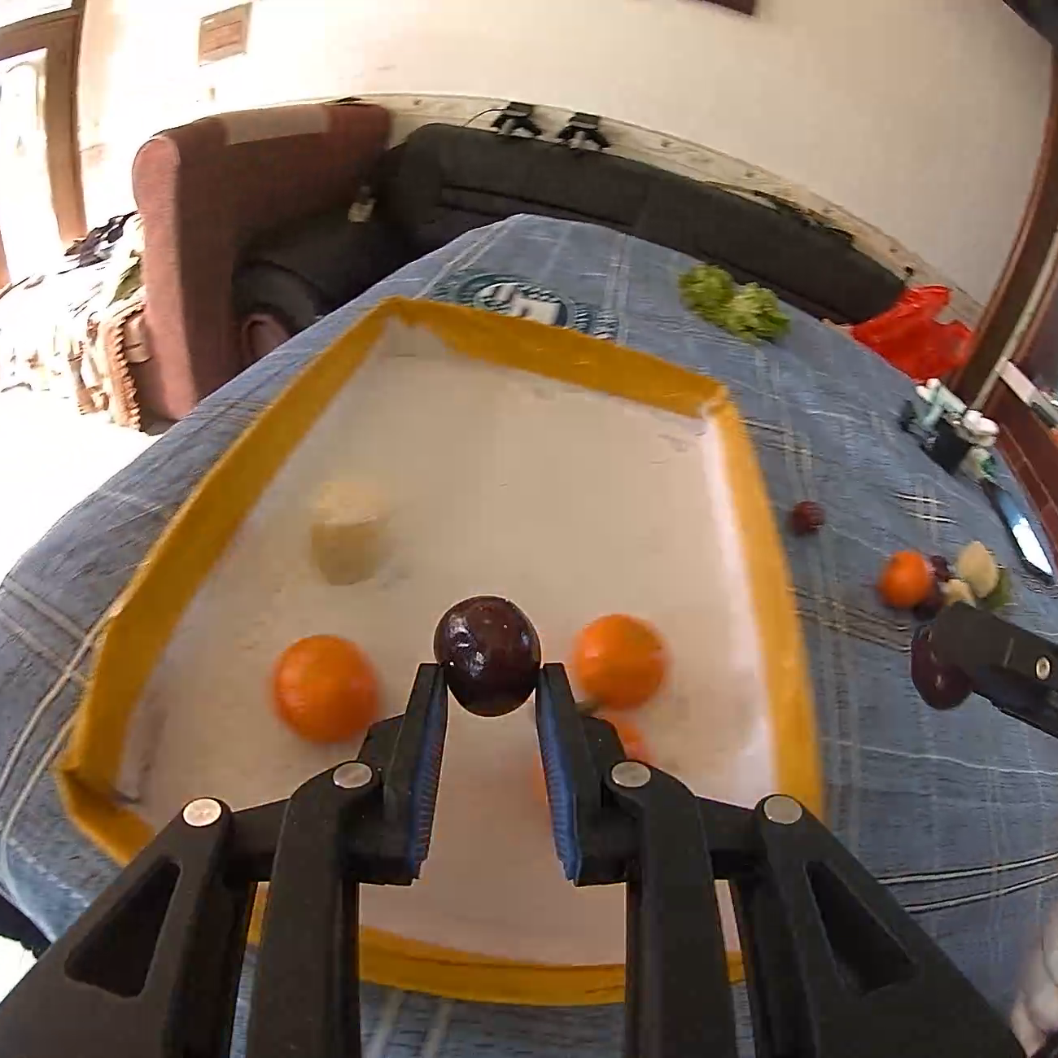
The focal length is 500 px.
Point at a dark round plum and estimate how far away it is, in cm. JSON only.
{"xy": [487, 666], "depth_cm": 11.0}
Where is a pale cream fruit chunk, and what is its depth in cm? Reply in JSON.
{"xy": [348, 534], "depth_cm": 17.6}
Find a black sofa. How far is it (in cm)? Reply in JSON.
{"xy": [617, 196], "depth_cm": 115.9}
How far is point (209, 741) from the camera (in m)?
0.139
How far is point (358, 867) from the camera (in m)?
0.061
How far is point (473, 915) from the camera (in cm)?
12.1
